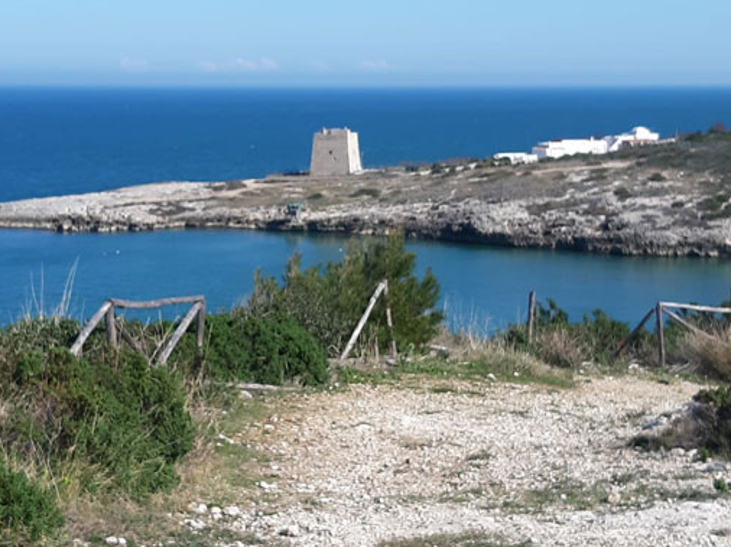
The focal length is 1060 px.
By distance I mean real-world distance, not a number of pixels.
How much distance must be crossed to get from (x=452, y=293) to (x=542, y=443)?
31.3 m

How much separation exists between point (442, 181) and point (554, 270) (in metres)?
22.3

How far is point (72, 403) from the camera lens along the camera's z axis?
757 centimetres

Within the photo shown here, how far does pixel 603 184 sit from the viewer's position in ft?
213

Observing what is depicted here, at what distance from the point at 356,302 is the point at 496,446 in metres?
6.14

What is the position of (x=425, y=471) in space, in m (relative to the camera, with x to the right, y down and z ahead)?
(0.49, 1.64, 8.88)

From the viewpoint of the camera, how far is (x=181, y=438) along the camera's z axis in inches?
318

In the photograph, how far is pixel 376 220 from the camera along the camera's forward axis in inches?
2498

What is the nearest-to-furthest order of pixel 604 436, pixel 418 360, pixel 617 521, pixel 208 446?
1. pixel 617 521
2. pixel 208 446
3. pixel 604 436
4. pixel 418 360

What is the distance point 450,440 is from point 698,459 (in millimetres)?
2217

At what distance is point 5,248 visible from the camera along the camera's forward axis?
57372 millimetres

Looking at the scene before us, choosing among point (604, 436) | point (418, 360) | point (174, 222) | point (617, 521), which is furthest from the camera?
point (174, 222)

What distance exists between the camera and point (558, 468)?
8927 millimetres

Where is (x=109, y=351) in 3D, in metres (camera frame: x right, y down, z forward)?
(-2.28, 0.69, 9.44)

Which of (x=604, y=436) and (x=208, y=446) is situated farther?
(x=604, y=436)

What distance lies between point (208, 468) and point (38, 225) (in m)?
61.2

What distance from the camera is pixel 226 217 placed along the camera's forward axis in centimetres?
6616

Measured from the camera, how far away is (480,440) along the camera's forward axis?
9959mm

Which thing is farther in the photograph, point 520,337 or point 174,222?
point 174,222

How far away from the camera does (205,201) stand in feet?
234

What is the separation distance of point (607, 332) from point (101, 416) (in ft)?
41.7

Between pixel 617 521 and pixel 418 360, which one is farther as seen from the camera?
pixel 418 360

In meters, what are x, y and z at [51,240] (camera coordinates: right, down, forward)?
(-18.30, -1.93, 61.42)
